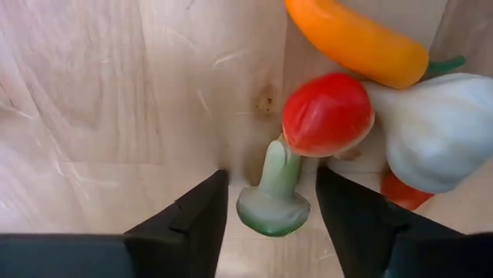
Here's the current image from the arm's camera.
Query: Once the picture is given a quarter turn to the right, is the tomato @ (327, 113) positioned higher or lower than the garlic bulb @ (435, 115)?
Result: higher
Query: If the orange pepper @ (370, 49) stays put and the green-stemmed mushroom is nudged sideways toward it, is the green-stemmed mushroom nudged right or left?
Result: right
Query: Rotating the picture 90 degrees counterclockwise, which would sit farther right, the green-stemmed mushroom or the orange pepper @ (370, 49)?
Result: the green-stemmed mushroom
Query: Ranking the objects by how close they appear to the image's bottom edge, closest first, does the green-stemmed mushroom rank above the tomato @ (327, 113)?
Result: yes
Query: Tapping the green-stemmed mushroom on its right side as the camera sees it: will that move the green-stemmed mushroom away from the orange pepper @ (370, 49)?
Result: yes
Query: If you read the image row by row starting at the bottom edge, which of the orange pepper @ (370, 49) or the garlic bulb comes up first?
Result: the garlic bulb
